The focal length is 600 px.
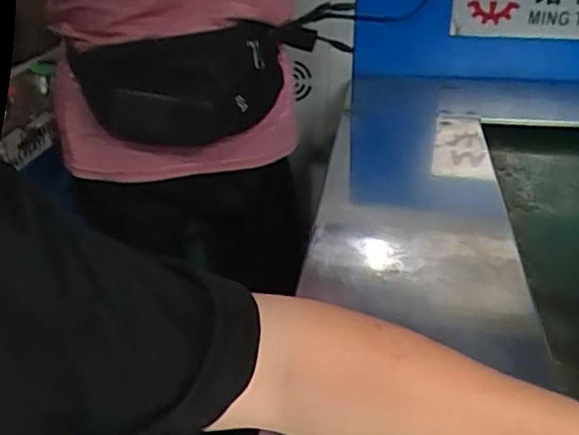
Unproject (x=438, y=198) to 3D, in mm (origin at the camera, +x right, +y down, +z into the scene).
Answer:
(335, -42, 1357)

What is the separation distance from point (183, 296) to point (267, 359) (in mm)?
75

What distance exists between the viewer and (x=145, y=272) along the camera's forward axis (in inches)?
12.91

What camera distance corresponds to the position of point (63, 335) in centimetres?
27.5

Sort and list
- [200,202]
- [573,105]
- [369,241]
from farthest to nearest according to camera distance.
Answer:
[369,241] > [573,105] > [200,202]

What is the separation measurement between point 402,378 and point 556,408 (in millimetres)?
96

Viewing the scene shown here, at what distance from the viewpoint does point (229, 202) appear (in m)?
0.883

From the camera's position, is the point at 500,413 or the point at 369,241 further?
the point at 369,241

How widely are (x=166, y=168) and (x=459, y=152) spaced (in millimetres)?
746

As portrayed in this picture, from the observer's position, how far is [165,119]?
0.744 metres

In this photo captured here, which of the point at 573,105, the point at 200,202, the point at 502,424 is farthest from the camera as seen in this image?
the point at 573,105

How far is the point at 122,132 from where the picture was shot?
750 mm

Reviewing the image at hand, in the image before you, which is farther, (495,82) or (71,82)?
(495,82)

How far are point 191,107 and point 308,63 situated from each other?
0.506m

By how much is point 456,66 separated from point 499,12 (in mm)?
144

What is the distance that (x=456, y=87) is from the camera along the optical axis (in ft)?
4.078

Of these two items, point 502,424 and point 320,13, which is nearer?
point 502,424

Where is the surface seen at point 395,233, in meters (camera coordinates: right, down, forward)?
(0.252, 0.039, 1.436)

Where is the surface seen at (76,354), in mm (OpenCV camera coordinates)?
(-98, 63, 278)

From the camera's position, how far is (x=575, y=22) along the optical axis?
3.664 feet

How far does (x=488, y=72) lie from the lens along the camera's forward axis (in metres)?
1.245

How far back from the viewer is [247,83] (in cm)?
74.1

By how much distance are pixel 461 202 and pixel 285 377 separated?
1.021 m
